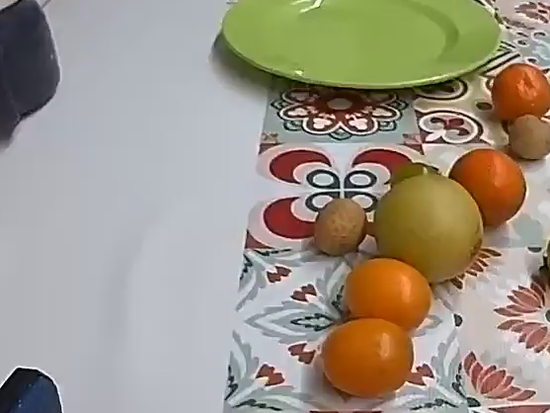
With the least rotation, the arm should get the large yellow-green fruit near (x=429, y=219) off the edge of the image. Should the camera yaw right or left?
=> Left.
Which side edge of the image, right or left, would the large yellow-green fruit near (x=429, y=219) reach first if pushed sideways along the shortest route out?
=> Right.
